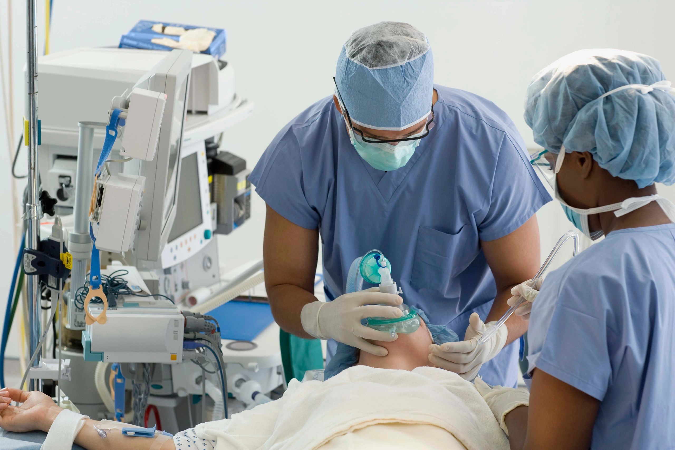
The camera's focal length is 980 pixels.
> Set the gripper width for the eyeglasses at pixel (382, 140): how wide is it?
14.2 cm
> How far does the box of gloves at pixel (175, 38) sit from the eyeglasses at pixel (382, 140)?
81.8 cm
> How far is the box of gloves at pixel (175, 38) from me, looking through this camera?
214.4 cm
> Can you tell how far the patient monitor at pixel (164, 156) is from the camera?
156.4 cm
